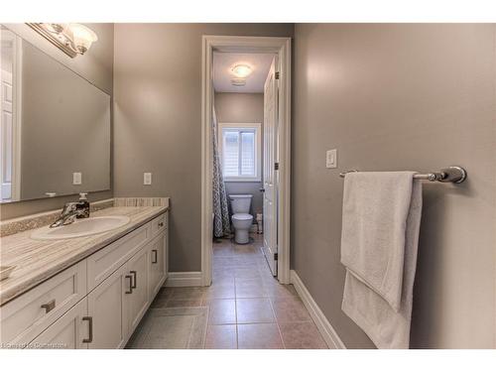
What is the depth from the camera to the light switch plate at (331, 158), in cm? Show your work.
Edge pixels: (331, 149), (331, 168)
True size across the view ~ 11.8 cm
Size in the image = 168 - 149 = 19 px
Focal length ~ 220 px
Distance = focal length * true size / size in the image = 220 * 11.8 / 19 = 136.6 cm
